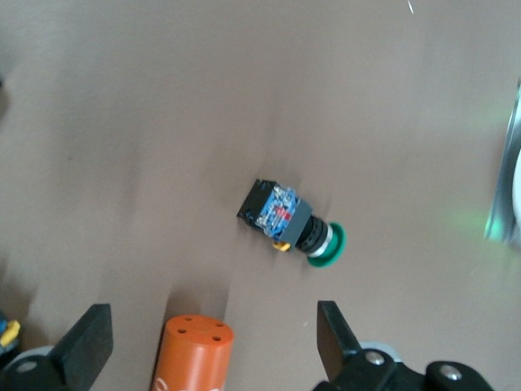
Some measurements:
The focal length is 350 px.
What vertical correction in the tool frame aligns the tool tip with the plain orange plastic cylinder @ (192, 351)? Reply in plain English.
It's 4.5 centimetres down.
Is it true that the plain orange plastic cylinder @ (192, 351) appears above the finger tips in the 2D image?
No.
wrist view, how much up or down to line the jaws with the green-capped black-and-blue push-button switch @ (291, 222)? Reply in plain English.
Go 2.5 centimetres up.
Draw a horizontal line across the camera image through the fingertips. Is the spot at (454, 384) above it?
No.
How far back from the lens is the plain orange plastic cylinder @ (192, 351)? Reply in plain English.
20.8 centimetres from the camera.
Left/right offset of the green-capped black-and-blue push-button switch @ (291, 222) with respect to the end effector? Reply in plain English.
Roughly 4.8 centimetres right.
